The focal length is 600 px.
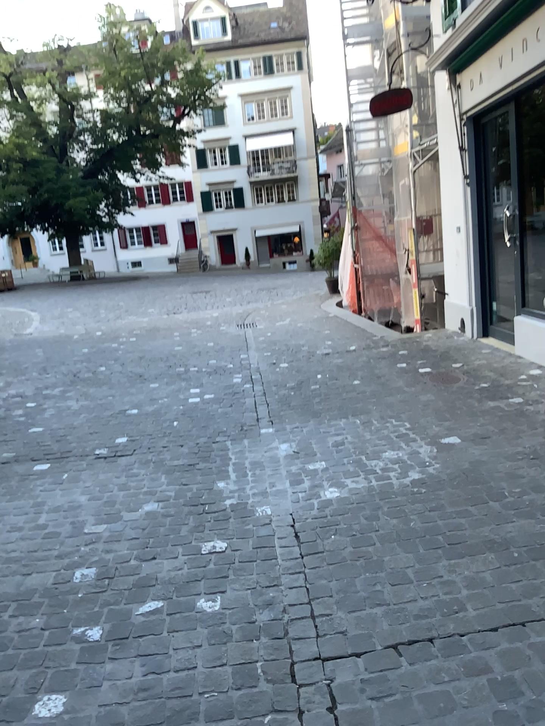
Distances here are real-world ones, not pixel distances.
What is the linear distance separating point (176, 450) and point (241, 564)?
5.27ft

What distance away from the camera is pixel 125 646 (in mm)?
2090

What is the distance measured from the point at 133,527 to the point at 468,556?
158cm

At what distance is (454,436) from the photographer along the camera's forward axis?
12.2ft

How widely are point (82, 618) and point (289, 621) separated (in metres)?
0.78

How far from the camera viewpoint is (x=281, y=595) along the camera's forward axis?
7.60ft

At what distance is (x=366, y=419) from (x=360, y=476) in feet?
3.26

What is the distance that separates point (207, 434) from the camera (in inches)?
172

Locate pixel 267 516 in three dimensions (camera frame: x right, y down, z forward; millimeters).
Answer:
(-22, 801, 2998)

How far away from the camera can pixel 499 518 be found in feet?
8.68

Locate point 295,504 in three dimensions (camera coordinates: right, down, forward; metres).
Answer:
(0.12, 0.77, 3.10)

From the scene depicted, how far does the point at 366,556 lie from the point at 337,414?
2.04m

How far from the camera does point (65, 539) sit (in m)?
2.94

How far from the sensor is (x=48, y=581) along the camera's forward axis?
2.56m

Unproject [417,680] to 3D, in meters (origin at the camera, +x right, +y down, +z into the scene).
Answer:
(0.43, 0.96, 1.78)

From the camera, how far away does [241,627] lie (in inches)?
84.5

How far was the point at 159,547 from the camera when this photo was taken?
109 inches
